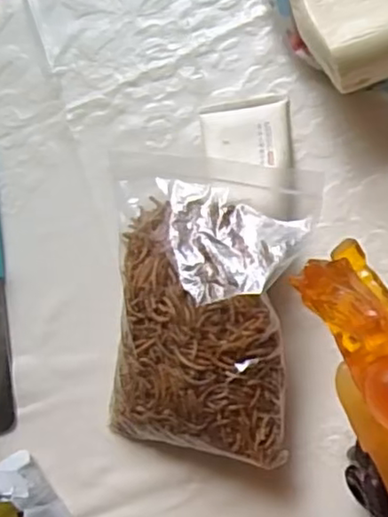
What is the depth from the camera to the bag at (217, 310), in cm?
40.0
